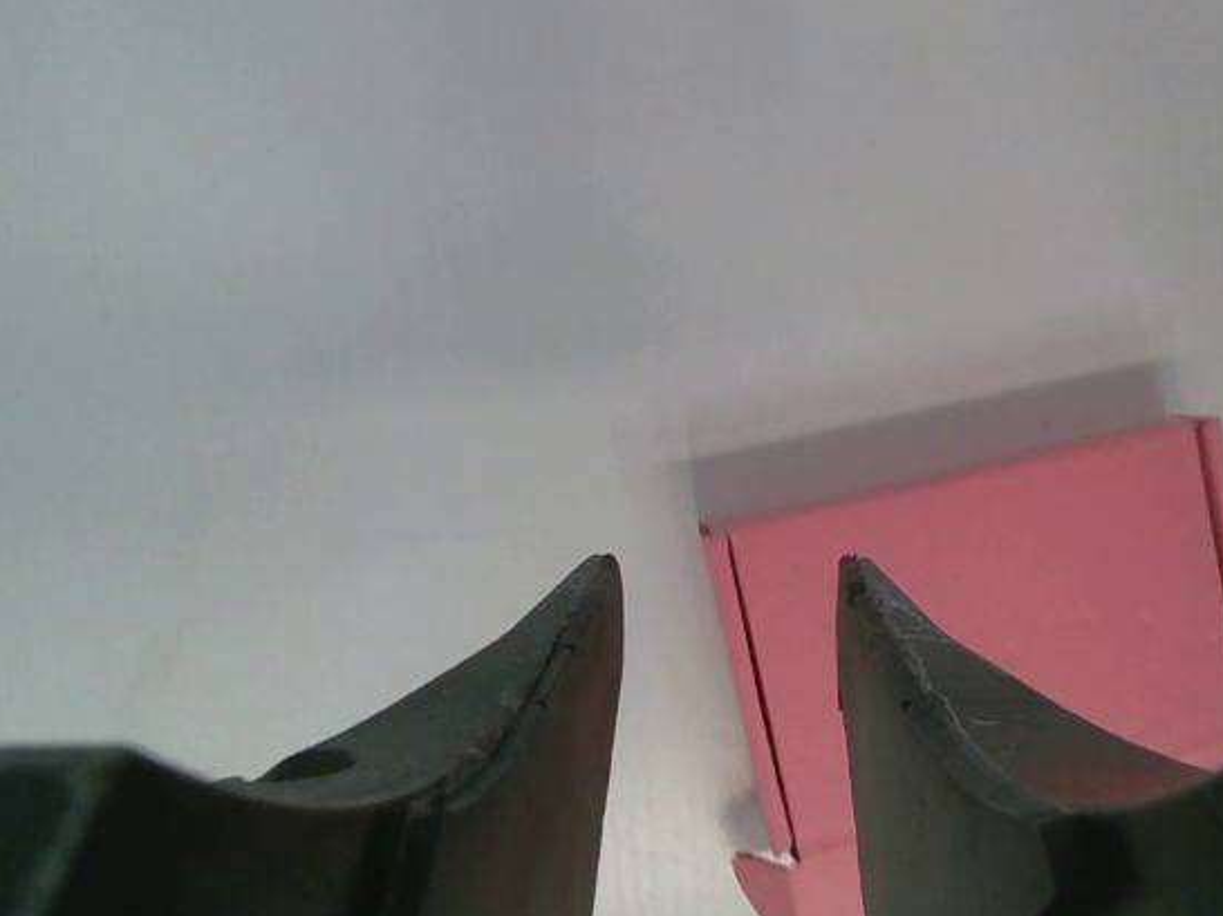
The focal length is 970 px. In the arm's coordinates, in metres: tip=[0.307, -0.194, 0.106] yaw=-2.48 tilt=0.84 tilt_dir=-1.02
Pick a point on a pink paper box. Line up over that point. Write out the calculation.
Pink paper box: pixel (1065, 552)
Spot straight below the gripper: (685, 512)
Offset right in the picture: about 0.089 m
Offset up in the picture: about -0.008 m
Picture right, in the arm's axes = (cos(yaw), sin(yaw)) = (cos(-2.48), sin(-2.48)) = (-0.789, -0.614)
Picture up, in the arm's axes = (-sin(yaw), cos(yaw)) = (0.614, -0.789)
Move = offset right * picture right + offset up * picture up = 0.089 * (-0.789, -0.614) + (-0.008) * (0.614, -0.789) = (-0.075, -0.048) m
Target = tip + move = (0.307, -0.194) + (-0.075, -0.048) = (0.232, -0.242) m
Distance to move = sqrt((-0.075)^2 + (-0.048)^2) = 0.089 m
Lined up before moving (within 0.02 m)? 0.089 >= 0.02, so no
